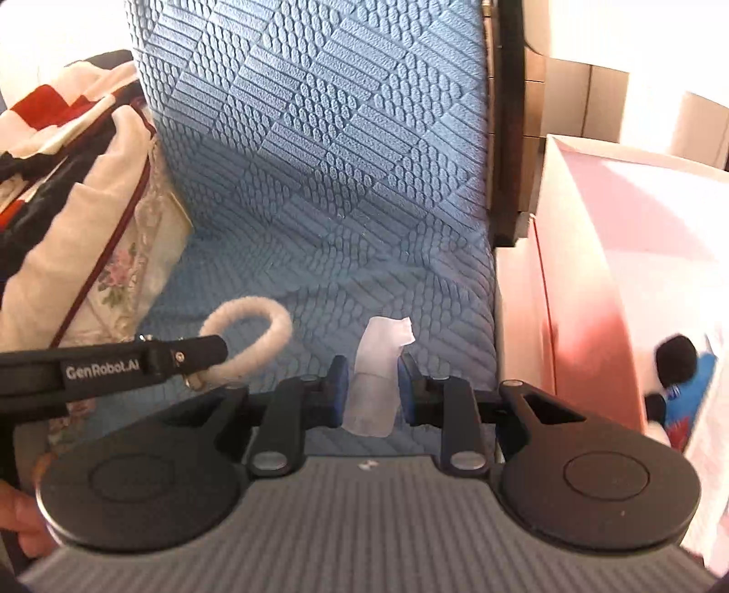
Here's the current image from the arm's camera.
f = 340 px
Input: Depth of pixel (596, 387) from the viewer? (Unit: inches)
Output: 5.0
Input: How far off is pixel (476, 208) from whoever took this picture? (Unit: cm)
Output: 30.5
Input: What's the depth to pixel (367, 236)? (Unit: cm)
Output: 33.6
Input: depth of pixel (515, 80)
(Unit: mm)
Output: 216
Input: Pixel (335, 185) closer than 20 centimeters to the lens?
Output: no
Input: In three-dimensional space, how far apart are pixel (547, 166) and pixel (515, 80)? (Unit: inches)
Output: 2.9
